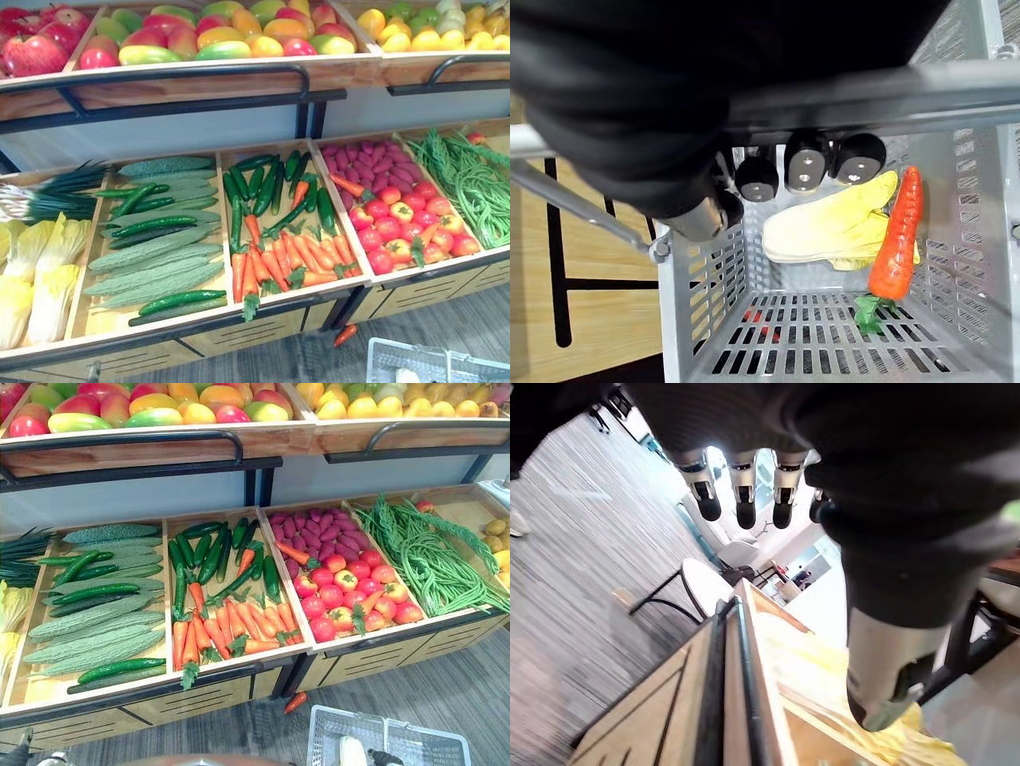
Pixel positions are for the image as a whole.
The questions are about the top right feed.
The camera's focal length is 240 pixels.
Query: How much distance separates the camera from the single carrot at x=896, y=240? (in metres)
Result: 0.259 m
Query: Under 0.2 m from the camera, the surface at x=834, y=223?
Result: No
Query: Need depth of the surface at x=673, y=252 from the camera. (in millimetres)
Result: 180 mm
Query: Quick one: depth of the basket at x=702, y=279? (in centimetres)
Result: 21.8 cm
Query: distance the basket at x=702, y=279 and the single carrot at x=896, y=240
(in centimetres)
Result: 20.6 cm
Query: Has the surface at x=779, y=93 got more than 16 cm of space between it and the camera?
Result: No
